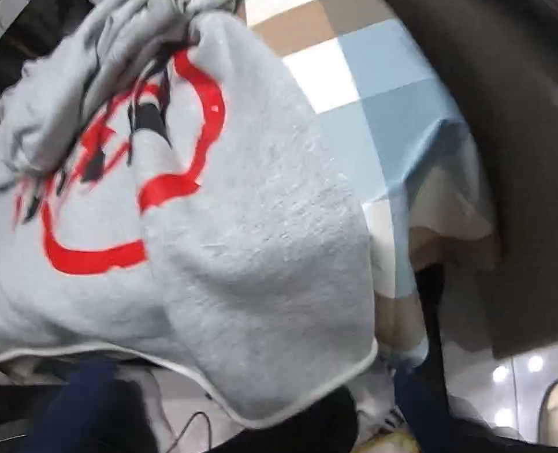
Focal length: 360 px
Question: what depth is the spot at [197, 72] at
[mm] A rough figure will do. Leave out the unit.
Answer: 214

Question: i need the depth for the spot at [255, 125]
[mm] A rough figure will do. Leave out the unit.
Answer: 179

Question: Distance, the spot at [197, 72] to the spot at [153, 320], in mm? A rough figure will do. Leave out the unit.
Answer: 157

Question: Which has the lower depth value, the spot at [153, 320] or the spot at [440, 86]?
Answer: spot at [440, 86]

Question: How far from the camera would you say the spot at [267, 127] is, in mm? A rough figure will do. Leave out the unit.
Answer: 174

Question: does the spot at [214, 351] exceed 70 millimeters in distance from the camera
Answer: Yes

